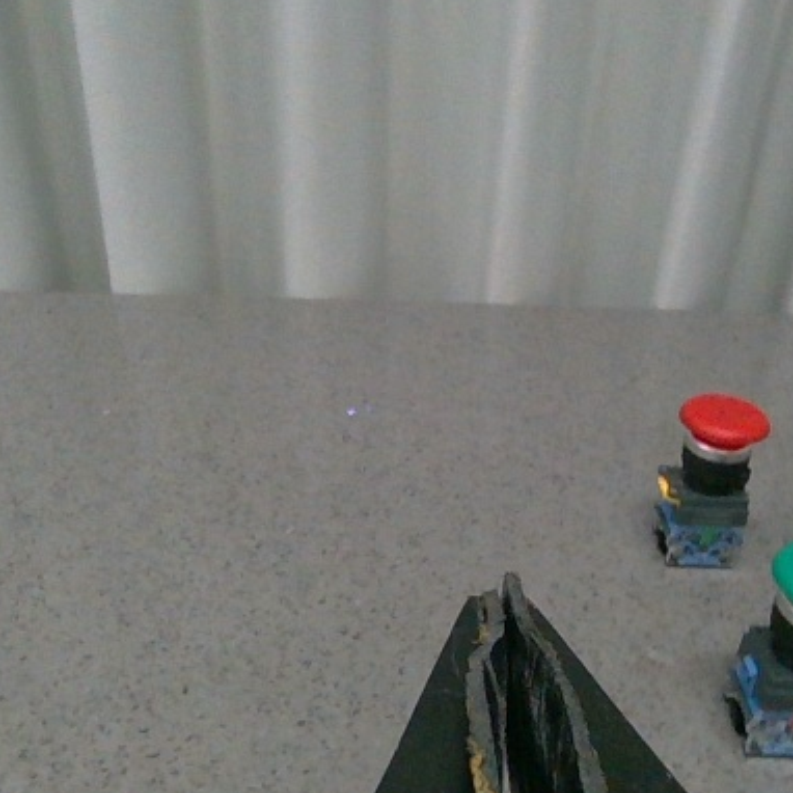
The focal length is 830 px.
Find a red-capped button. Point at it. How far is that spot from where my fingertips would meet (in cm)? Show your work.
Where the fingertips would meet: at (480, 612), depth ≈ 10.2 cm
Red-capped button: at (721, 420), depth ≈ 35.9 cm
Forward = object depth − fingertip depth = 35.9 − 10.2 = 25.7 cm
Right of the fingertips ≈ 12.7 cm
Down from the fingertips ≈ -2.9 cm
Total distance = √(forward² + right² + down²) = √(25.7² + 12.7² + (-2.9)²) = 28.8 cm
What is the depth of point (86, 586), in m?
0.369
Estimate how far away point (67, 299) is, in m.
0.677
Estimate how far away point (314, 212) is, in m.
0.646
